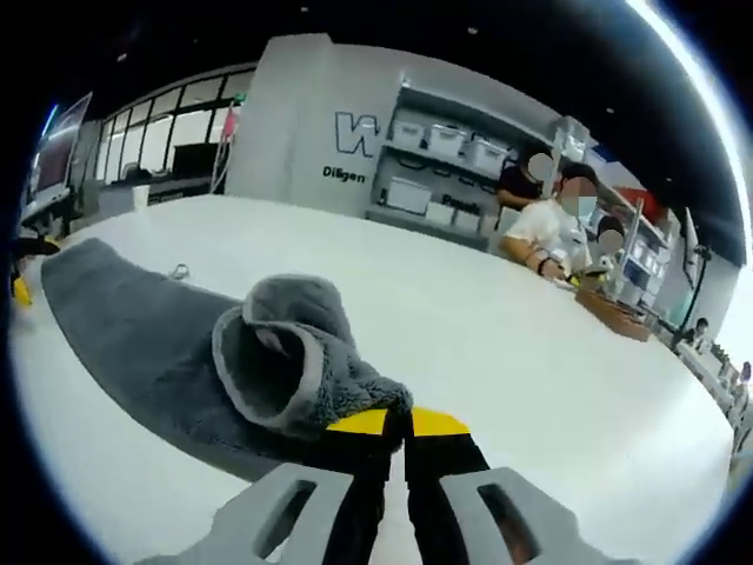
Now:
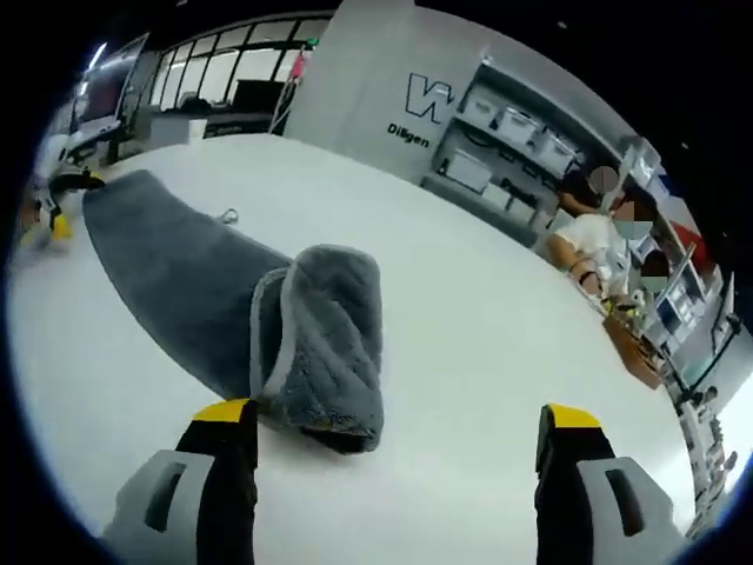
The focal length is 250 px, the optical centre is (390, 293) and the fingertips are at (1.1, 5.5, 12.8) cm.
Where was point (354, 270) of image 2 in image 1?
[312, 295]
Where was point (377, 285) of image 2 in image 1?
[339, 307]
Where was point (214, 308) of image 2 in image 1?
[177, 360]
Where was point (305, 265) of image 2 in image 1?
[262, 299]
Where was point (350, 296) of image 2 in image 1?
[313, 322]
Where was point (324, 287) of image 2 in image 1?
[286, 317]
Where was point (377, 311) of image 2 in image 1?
[346, 332]
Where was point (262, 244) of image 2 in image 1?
[215, 292]
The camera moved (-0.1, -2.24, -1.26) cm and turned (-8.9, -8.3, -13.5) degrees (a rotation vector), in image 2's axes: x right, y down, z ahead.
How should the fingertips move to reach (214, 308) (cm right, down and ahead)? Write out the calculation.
In image 1: (177, 360)
Lens distortion: large, but it mostly cancels out here
With the camera's turn undone = (177, 360) rotated by (8.9, 8.3, 13.5) degrees = (231, 274)
Parallax in y = 274 - 308 = -34 px
Pixels from centre = 274 - 293 = -19 px
Depth = (focal length * move down - pixels from centre * move ahead) / parallax = (250 * (-2.24) - (-19) * (-1.26)) / (-34) = (-560 - 23.94) / (-34) = -583.94 / (-34) = 17.2 cm
Right of the camera ~ -14.8 cm
Down from the camera ~ 1.3 cm
From the fingertips = (right, down, depth) - fingertips = (-14.8, 1.3, 17.2) - (1.1, 5.5, 12.8) = (-15.9, -4.2, 4.4) cm
Between the fingers? no
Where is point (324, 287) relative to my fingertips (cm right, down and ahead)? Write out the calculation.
In image 1: (286, 317)
Lens distortion: small
With the camera's turn undone = (286, 317) rotated by (8.9, 8.3, 13.5) degrees = (328, 258)
Parallax in y = 258 - 287 = -29 px
Pixels from centre = 258 - 293 = -35 px
Depth = (focal length * move down - pixels from centre * move ahead) / parallax = (250 * (-2.24) - (-35) * (-1.26)) / (-29) = (-560 - 44.1) / (-29) = -604.1 / (-29) = 20.8 cm
Right of the camera ~ -5.7 cm
Down from the camera ~ -0.5 cm
From the fingertips = (right, down, depth) - fingertips = (-5.7, -0.5, 20.8) - (1.1, 5.5, 12.8) = (-6.8, -6.0, 8.0) cm
Between the fingers? no
